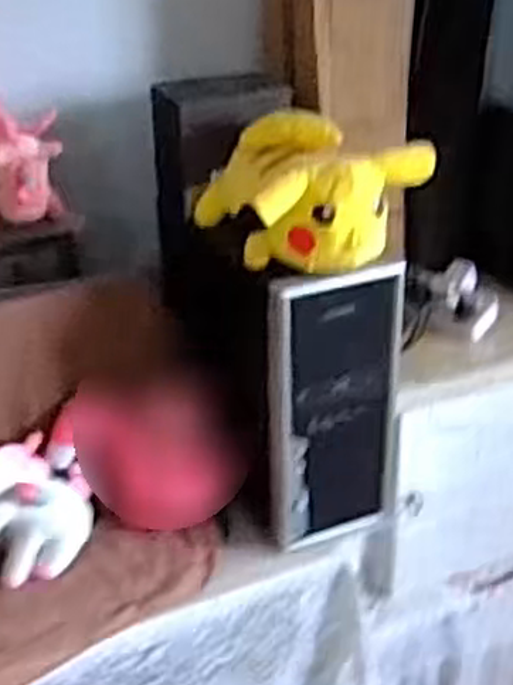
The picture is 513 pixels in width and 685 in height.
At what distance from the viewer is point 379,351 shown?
1.39 meters

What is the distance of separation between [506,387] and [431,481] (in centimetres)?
19.5

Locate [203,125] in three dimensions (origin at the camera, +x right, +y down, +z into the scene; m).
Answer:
(-0.076, -0.307, 1.491)

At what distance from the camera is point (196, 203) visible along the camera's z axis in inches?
58.60

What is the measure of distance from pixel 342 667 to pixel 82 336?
0.68 meters

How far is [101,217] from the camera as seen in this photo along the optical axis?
1.86m

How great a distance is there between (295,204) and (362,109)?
0.43m

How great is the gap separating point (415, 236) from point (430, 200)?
6.5 centimetres

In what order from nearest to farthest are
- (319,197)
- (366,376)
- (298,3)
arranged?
(319,197)
(366,376)
(298,3)

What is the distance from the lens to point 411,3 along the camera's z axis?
1580mm

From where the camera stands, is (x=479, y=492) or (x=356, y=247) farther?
(x=479, y=492)

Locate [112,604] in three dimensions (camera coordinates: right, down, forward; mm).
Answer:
(-200, 364, 1377)

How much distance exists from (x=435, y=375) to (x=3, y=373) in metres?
0.66

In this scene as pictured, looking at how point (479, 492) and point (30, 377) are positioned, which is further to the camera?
point (479, 492)

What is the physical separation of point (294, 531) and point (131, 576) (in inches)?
9.63

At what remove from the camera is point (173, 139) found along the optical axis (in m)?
1.52

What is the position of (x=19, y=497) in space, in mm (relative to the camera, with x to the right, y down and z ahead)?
(-318, 207, 1345)

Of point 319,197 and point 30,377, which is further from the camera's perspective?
point 30,377

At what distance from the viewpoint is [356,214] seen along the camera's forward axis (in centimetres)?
128.4

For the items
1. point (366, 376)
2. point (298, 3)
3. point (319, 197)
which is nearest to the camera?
point (319, 197)

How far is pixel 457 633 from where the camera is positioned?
1767mm

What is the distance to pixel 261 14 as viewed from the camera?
174.1 cm

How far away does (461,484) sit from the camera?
1677mm
